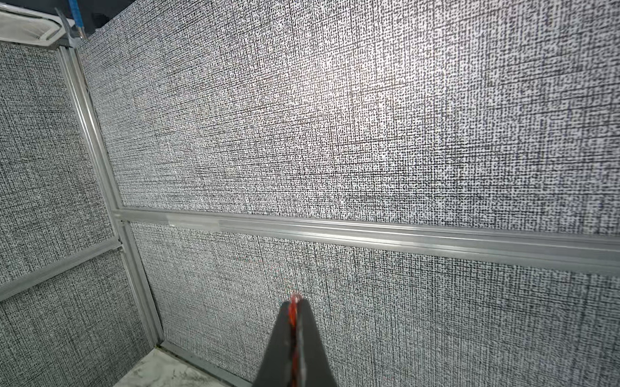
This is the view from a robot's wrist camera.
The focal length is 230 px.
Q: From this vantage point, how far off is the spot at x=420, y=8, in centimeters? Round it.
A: around 29 centimeters
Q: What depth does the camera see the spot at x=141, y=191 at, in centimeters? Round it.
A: around 67 centimeters
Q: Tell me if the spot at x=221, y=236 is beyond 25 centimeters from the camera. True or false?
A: true
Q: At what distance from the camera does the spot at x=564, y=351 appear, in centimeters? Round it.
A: around 34 centimeters
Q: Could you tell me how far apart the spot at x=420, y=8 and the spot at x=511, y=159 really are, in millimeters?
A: around 207 millimeters
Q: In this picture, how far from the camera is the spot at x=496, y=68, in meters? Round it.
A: around 0.28 meters
